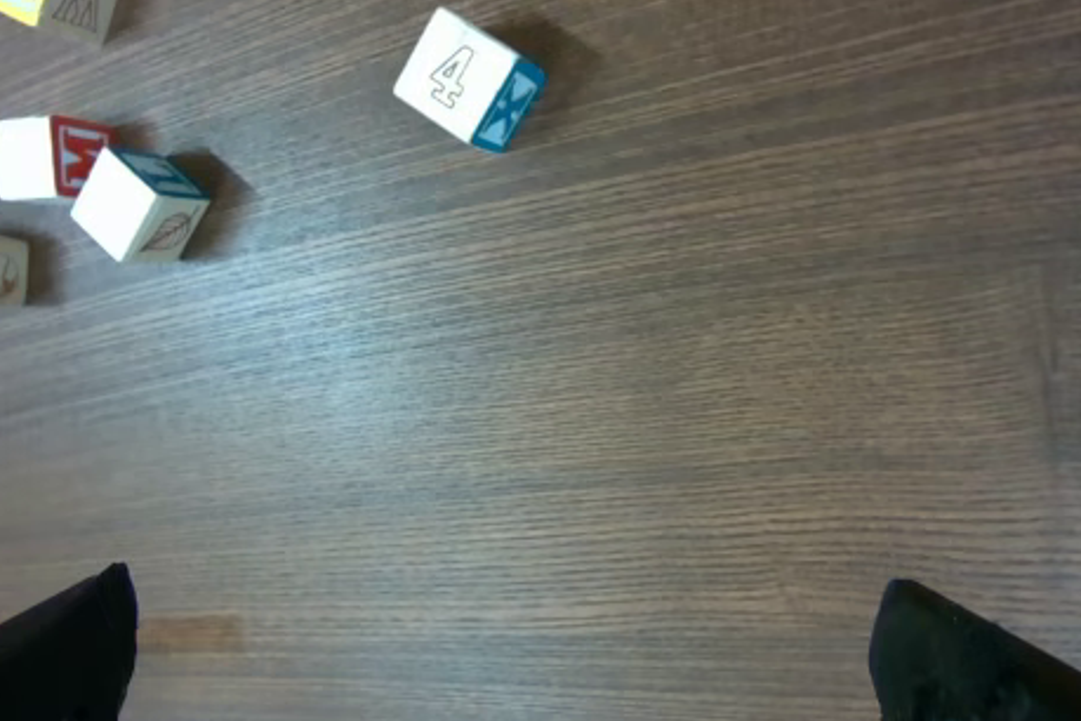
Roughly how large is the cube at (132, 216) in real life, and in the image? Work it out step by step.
Actual size ~ 4.1 cm
Edge pixels: (110, 256), (166, 160)
Apparent size = sqrt((166 - 110)**2 + (256 - 160)**2) = 111 px
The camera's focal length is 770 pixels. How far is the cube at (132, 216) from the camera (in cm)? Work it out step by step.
Distance = focal length * actual size / apparent size = 770 * 4.1 / 111 = 28.4 cm
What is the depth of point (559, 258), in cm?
25.3
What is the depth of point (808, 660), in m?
0.240
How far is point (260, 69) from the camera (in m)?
0.283
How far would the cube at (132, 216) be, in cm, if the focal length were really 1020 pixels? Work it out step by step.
Distance = focal length * actual size / apparent size = 1020 * 4.1 / 111 = 37.7 cm
